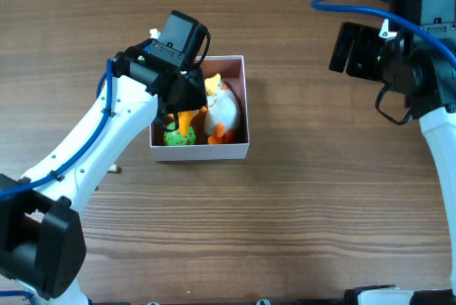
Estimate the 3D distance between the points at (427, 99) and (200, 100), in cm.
36.3
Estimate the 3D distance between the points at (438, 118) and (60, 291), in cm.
41.8
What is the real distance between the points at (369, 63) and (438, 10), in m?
0.14
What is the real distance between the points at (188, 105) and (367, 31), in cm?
28.7
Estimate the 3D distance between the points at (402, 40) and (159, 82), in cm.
29.7
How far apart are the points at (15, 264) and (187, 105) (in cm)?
36.8
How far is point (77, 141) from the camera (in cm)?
47.6
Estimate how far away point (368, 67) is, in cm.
60.3
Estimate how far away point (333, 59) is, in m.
0.63
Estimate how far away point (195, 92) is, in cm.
72.4
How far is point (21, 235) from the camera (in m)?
0.47
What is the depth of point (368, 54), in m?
0.60
